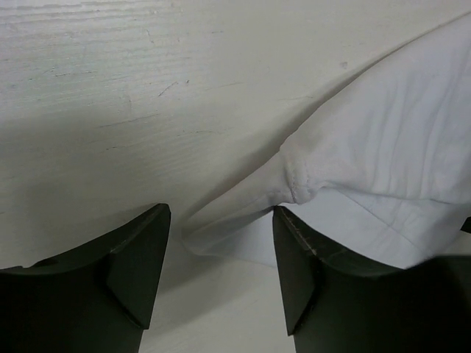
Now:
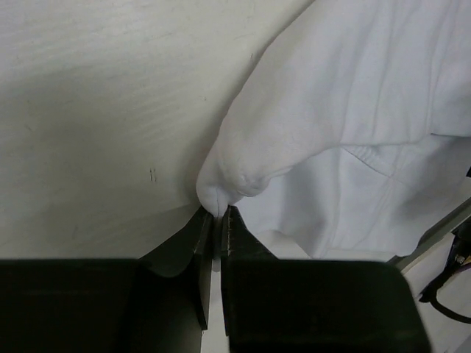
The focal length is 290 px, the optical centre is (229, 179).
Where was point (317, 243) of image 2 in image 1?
hidden
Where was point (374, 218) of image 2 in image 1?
hidden
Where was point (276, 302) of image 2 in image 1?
on the gripper
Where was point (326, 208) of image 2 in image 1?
hidden
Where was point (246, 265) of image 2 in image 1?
on the gripper
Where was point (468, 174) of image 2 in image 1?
out of view
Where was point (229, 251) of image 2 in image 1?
on the gripper
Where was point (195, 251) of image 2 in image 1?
on the gripper
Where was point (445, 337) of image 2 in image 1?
out of view
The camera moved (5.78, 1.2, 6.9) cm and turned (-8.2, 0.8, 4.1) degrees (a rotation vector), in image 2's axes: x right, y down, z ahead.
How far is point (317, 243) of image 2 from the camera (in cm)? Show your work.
In image 1: hidden, so can't triangulate
Depth ≈ 20.1 cm
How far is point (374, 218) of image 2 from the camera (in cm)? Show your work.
In image 1: hidden, so can't triangulate
Depth ≈ 23.2 cm
